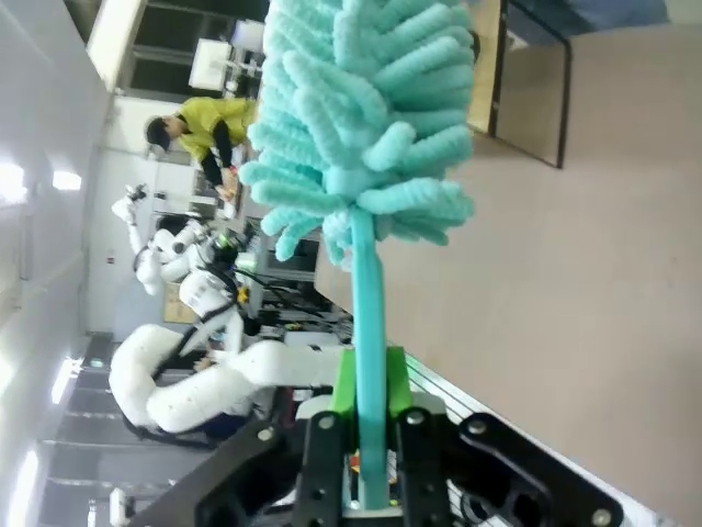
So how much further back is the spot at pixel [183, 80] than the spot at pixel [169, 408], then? 4.10 m
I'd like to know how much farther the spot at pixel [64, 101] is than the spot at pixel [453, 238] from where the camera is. 2.20 m
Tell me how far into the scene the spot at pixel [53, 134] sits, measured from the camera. 2.80 m
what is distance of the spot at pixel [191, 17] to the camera 4.61 m
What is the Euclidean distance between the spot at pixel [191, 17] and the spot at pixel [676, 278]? 6.27 m
